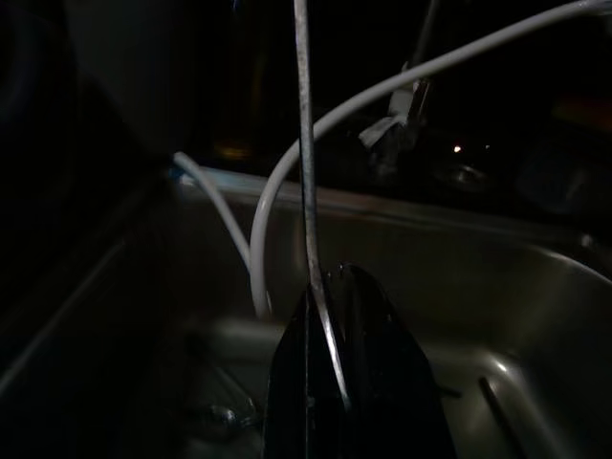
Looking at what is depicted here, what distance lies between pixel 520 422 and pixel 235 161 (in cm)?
43.3

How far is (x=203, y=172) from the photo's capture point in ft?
1.374

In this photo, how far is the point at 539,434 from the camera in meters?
0.417

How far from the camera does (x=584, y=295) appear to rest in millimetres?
412

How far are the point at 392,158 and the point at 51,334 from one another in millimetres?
359

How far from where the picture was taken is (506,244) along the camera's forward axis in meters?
0.429

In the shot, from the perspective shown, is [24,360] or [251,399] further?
[251,399]

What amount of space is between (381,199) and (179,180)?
21.7 centimetres

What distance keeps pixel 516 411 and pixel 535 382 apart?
0.132 ft

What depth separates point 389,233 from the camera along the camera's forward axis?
1.392 ft

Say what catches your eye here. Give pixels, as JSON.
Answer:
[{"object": "handle", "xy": [304, 172]}]

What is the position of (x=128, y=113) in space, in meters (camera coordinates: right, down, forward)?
(-0.154, -0.091, 0.340)

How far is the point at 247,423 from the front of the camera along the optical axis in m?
0.396

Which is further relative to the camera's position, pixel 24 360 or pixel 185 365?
pixel 185 365

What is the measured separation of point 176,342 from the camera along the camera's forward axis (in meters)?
0.438

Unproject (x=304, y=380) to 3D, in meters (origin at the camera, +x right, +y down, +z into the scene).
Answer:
(0.000, 0.029, 0.069)

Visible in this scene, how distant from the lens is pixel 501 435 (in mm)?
428
